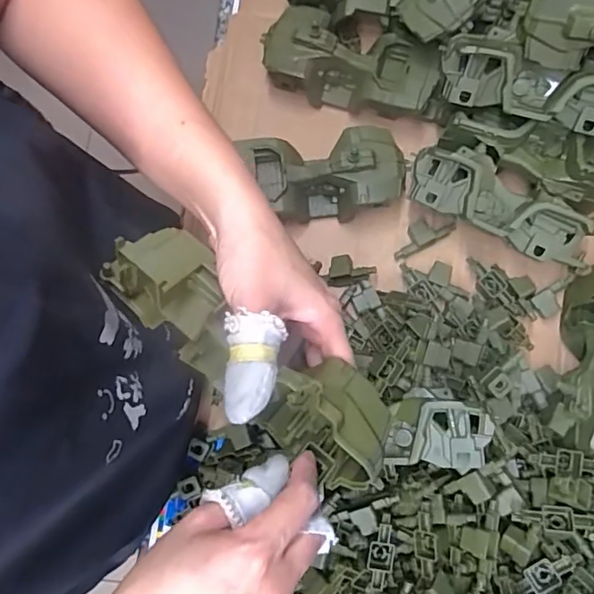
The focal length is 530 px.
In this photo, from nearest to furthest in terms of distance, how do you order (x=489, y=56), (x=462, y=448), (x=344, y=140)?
(x=462, y=448) < (x=489, y=56) < (x=344, y=140)

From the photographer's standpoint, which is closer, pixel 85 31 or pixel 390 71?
pixel 85 31

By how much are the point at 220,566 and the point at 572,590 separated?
0.998ft

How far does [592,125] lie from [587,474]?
0.302 m

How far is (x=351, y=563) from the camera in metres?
0.434

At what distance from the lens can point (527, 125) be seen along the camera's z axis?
18.87 inches

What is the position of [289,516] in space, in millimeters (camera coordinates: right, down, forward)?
(-3, 103, 245)

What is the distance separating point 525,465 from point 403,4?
17.09 inches

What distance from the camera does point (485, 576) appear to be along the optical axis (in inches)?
15.94

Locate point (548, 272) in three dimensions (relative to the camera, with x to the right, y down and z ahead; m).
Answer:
(0.253, -0.025, 0.514)

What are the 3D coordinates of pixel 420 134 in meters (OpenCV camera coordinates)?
(0.138, -0.179, 0.577)

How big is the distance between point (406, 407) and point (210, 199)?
247 millimetres

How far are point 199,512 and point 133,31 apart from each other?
0.845ft

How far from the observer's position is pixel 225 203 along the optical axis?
0.935 feet

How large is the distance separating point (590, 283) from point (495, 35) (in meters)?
0.243

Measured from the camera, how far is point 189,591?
0.753 ft

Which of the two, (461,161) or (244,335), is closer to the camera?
(244,335)

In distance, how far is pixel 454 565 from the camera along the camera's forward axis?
1.431 feet

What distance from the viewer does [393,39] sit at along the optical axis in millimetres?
540

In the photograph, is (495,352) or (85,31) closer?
(85,31)

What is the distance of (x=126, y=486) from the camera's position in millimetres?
307

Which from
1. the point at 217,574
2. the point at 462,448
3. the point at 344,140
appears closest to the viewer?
the point at 217,574

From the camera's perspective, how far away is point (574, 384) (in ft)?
1.433
